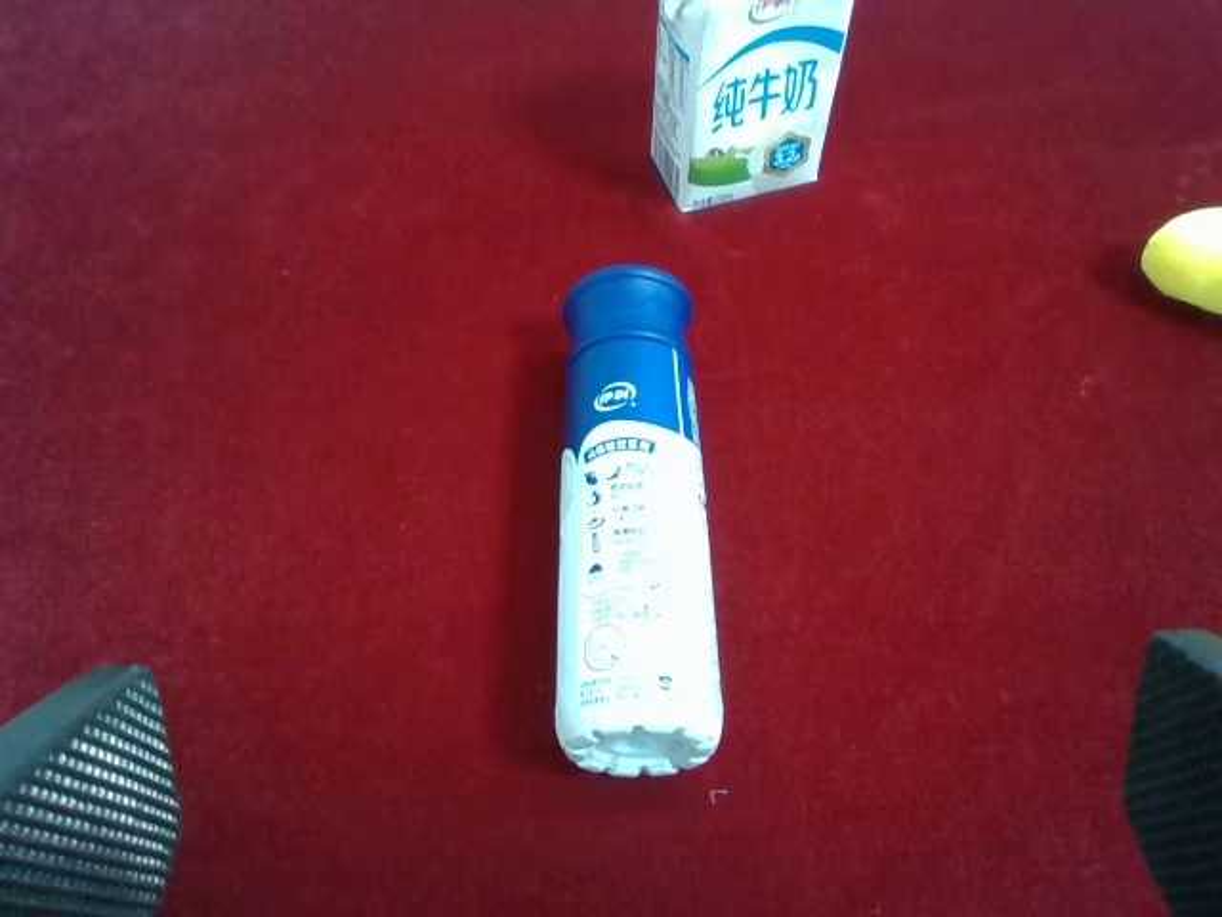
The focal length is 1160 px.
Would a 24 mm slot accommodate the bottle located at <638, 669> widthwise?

no

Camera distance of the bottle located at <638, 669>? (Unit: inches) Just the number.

12.9

